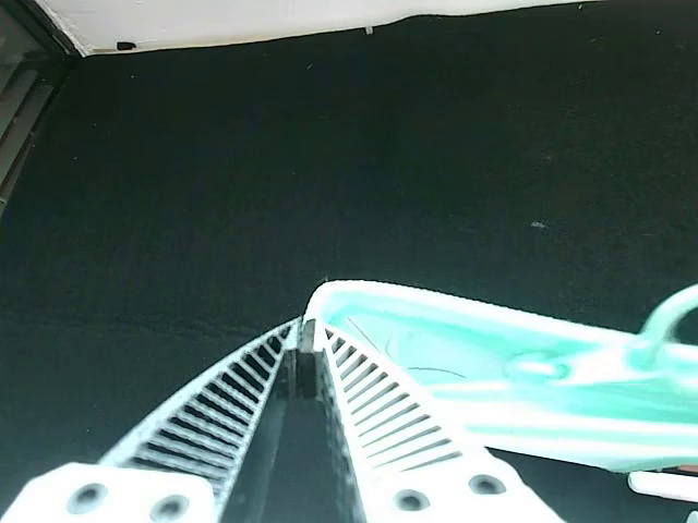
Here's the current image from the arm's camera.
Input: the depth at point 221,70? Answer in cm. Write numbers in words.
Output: fifty-four centimetres
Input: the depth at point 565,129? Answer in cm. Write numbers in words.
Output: forty centimetres
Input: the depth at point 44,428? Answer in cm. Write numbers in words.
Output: forty centimetres
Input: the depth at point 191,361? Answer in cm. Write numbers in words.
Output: thirty-nine centimetres
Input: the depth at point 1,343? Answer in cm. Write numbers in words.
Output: forty-five centimetres
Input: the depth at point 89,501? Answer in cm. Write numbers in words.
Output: seven centimetres
